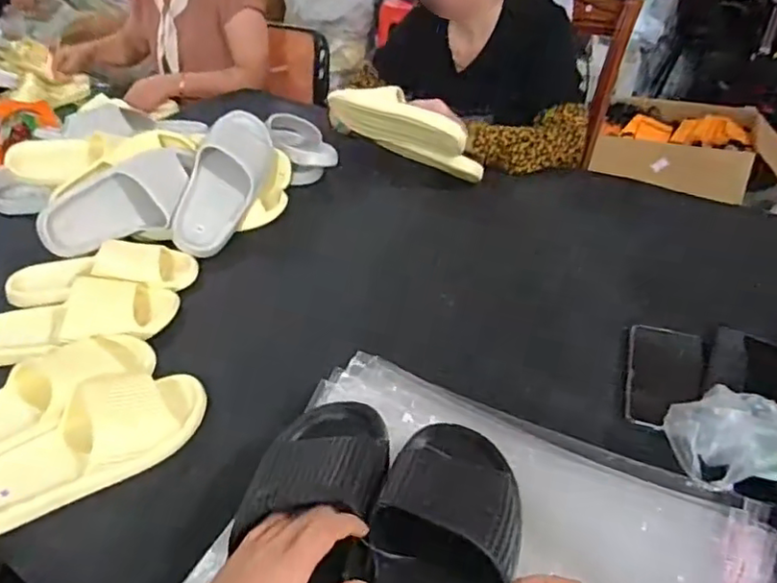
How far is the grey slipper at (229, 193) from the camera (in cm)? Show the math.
Edges: (256, 117), (188, 253)
Physical size parallel to the image plane ~ 23.4 cm
Apparent size = sqrt((256 - 188)**2 + (253 - 117)**2) = 152 px
Focal length ~ 600 px
Distance from the camera = focal length * physical size / apparent size = 600 * 23.4 / 152 = 92.4 cm
